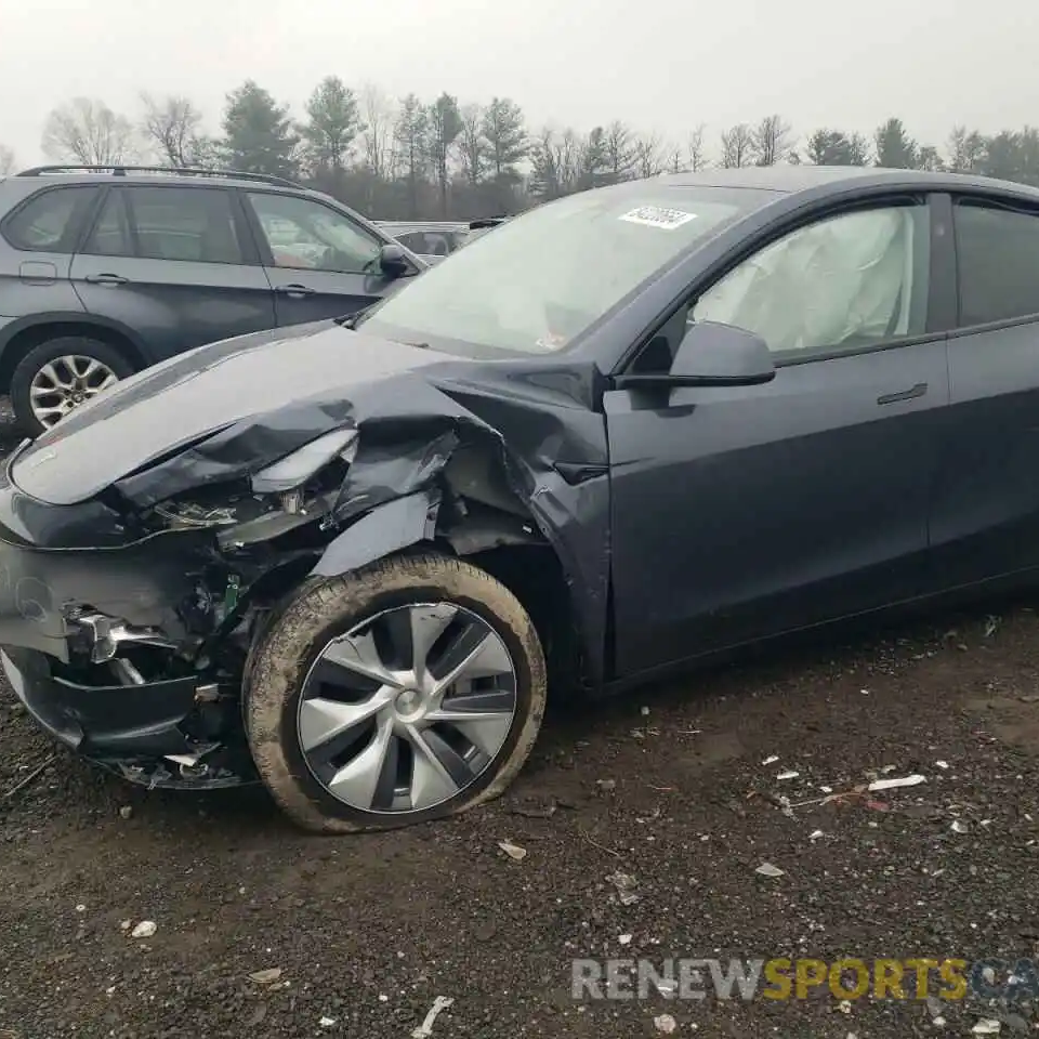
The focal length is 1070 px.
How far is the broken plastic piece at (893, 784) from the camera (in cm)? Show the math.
Edges: (867, 787), (926, 779)
Actual size ~ 16.6 cm
Size in the image = sqrt((926 - 867)**2 + (787 - 779)**2) = 60 px
Depth = focal length * actual size / size in the image = 1070 * 16.6 / 60 = 296.0 cm
